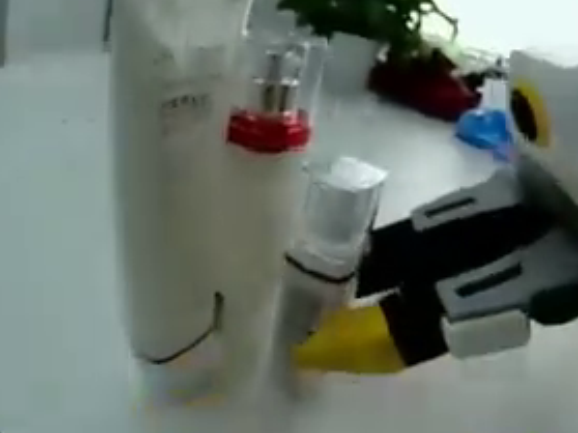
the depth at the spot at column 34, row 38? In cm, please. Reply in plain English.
The spot at column 34, row 38 has a depth from the camera of 211.1cm.
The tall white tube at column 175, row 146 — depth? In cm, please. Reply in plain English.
Relative to the camera, the tall white tube at column 175, row 146 sits at a depth of 13.8cm.
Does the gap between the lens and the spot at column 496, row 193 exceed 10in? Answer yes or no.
No
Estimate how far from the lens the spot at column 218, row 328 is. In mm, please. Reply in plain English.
The spot at column 218, row 328 has a depth from the camera of 205mm.
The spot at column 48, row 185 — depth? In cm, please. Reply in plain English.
The z-distance from the camera to the spot at column 48, row 185 is 36.7cm.
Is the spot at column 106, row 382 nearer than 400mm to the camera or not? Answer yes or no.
Yes
